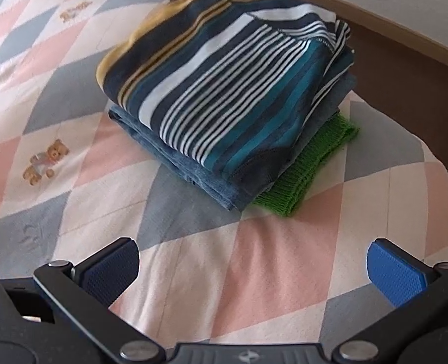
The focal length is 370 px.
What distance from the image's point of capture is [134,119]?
0.432 meters

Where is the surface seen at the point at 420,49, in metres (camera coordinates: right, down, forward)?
(0.718, -0.488, 1.160)

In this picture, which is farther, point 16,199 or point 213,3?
point 16,199

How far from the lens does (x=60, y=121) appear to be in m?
0.532

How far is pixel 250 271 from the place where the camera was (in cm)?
41.0

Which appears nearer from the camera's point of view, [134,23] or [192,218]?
[192,218]

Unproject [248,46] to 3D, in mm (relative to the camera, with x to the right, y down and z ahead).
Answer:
(25, -146, 381)

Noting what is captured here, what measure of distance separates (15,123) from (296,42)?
0.457 m

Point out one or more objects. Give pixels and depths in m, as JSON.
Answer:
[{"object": "green knit", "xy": [308, 165], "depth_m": 0.420}, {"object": "bed", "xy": [427, 220], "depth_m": 0.408}, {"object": "striped shirt", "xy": [234, 92], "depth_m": 0.367}]

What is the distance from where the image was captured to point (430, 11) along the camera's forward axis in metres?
1.015

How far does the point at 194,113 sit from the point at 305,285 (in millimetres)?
216

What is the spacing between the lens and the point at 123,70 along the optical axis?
395mm

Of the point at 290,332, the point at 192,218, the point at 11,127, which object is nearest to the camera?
the point at 290,332

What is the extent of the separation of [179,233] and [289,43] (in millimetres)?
251

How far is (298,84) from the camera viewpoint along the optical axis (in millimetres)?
354

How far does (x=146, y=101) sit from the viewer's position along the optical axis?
379 mm

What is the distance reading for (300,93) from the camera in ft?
1.147

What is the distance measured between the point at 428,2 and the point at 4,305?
133.5 centimetres
